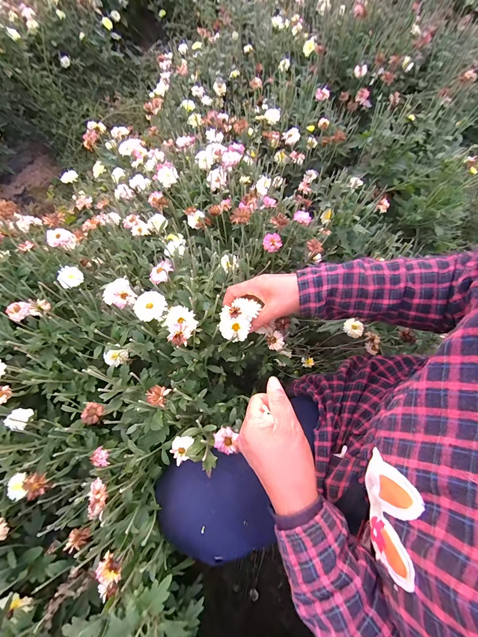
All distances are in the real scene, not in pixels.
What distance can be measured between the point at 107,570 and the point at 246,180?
1.969ft

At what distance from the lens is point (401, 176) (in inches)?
27.28

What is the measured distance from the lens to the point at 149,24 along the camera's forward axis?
1497 millimetres

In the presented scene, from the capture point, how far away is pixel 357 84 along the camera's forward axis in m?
0.792

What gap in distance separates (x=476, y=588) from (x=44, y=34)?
1799mm

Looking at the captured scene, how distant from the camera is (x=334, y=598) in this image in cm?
21.4

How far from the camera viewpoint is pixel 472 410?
179 millimetres

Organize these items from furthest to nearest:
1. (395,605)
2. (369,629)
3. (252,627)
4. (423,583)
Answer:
1. (252,627)
2. (369,629)
3. (395,605)
4. (423,583)

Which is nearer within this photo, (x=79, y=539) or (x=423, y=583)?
(x=423, y=583)

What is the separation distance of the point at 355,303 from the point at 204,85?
85.1 centimetres

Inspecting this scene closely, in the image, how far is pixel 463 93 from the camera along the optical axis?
0.749m

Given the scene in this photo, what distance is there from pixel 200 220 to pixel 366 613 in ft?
1.682

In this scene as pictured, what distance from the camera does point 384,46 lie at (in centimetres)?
72.4

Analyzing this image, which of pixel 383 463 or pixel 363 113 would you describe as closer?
pixel 383 463

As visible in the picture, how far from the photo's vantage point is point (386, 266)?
0.350 m

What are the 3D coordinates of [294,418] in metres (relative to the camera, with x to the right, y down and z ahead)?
(0.056, 0.100, 0.272)

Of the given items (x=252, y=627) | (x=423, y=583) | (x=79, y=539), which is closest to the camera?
(x=423, y=583)

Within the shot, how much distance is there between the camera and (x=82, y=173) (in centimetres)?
115.2

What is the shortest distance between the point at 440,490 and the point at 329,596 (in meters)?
0.131

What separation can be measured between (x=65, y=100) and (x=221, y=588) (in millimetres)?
1768

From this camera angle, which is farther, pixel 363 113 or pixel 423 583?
pixel 363 113

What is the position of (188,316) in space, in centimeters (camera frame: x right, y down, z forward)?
(-6.8, -0.2, 36.3)

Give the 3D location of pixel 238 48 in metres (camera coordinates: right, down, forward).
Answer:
(-0.001, -0.860, 0.863)
